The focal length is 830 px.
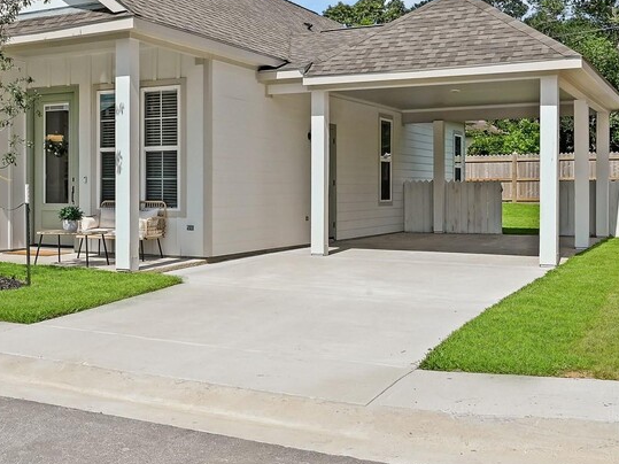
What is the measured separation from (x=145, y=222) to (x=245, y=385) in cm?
730

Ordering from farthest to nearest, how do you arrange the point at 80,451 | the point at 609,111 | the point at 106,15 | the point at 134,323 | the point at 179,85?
the point at 609,111, the point at 179,85, the point at 106,15, the point at 134,323, the point at 80,451

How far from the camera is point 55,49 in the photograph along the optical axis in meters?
12.1

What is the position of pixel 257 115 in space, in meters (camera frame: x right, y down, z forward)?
(-0.92, -2.06, 14.63)

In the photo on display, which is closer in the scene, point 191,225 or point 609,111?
point 191,225

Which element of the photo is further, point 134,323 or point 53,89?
point 53,89

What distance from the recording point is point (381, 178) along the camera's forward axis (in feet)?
67.2

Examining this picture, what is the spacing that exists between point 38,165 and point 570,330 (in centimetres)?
1016

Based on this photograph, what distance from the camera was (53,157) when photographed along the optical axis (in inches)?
579

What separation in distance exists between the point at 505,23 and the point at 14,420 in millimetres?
11074

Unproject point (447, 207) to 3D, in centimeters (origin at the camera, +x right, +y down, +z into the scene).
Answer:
(341, -64, 2163)

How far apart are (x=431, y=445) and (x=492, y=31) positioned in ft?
32.8

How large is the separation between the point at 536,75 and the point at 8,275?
833 centimetres

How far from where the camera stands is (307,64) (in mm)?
14890

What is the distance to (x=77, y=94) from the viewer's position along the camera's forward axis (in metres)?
14.3

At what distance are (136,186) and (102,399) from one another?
5.90 m

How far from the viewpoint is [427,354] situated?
7213 mm

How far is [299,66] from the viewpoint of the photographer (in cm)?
1484

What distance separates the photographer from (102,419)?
215 inches

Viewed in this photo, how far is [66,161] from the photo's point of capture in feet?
47.8

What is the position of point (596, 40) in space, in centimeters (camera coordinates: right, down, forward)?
(1327, -900, 4085)

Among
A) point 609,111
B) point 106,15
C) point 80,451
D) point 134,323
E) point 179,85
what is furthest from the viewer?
point 609,111

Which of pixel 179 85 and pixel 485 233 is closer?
pixel 179 85
